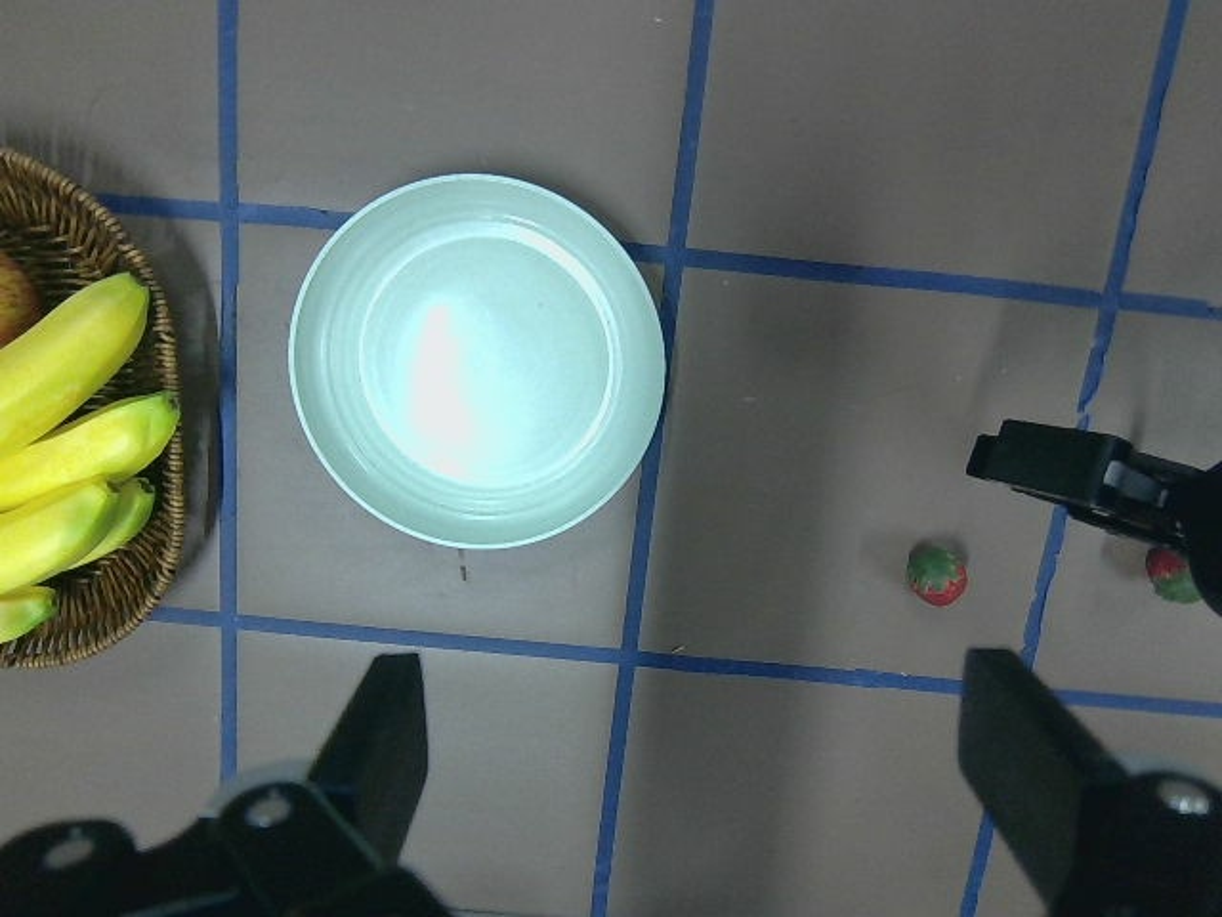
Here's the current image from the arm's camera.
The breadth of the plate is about nineteen centimetres.
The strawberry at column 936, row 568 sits forty-nine centimetres from the camera.
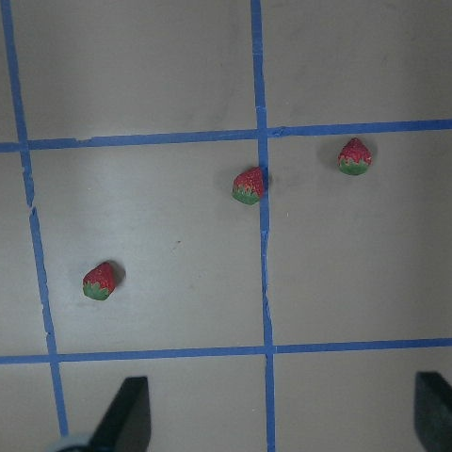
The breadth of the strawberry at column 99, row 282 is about three centimetres.
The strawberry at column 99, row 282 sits forty-four centimetres from the camera.
